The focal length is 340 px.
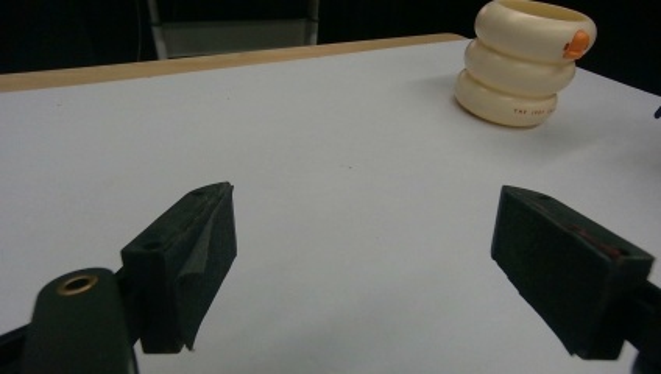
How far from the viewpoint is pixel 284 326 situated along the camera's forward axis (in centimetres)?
15.8

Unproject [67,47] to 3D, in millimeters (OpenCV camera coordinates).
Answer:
(-991, -528, 1269)

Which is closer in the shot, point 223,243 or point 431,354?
point 223,243

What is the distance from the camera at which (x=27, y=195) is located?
0.657 feet

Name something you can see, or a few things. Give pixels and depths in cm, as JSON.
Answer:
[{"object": "holder", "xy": [527, 66], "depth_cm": 29.7}]

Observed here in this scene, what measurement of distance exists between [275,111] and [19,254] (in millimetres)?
211

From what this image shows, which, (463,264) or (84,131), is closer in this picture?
(463,264)

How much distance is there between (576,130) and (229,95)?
1.177ft

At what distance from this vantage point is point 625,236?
0.234m

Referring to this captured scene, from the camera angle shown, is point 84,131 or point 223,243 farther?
point 84,131

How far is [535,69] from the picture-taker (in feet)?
0.970

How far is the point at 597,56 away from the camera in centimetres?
63.6

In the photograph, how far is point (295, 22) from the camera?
1.756 meters

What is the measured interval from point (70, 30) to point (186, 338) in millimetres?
1611

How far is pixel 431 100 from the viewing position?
373 mm

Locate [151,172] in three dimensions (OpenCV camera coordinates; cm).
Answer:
(-12.2, -1.0, 23.1)

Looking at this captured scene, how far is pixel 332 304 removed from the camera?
16.9 cm

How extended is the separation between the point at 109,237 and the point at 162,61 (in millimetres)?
308
